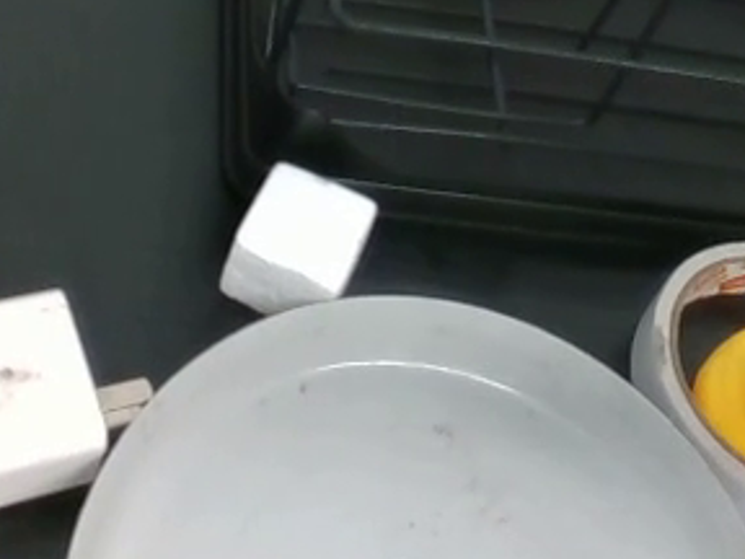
Edge to edge, how wide is the white cube near (303,231)?
=> The width of the white cube near (303,231) is 3.3cm.
